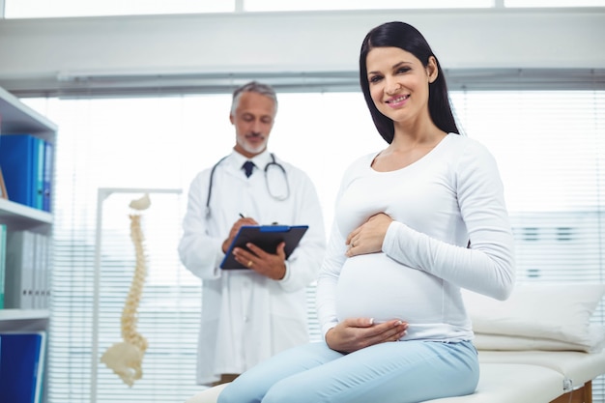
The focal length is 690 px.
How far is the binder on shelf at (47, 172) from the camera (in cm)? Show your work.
Endpoints: (48, 141), (47, 211)
Real size ≈ 33.2 cm
Size in pixels = √((48 − 47)² + (211 − 141)²) = 70 px
Distance = focal length × real size ÷ size in pixels = 690 × 33.2 ÷ 70 = 327.3 cm
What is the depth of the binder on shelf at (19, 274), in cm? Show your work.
Endpoints: (21, 230), (19, 308)
Real size ≈ 34.2 cm
Size in pixels = √((21 − 19)² + (308 − 230)²) = 78 px
Distance = focal length × real size ÷ size in pixels = 690 × 34.2 ÷ 78 = 302.5 cm
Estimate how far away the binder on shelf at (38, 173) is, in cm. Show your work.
Endpoints: (39, 138), (37, 208)
Real size ≈ 32.8 cm
Size in pixels = √((39 − 37)² + (208 − 138)²) = 70 px
Distance = focal length × real size ÷ size in pixels = 690 × 32.8 ÷ 70 = 323.3 cm
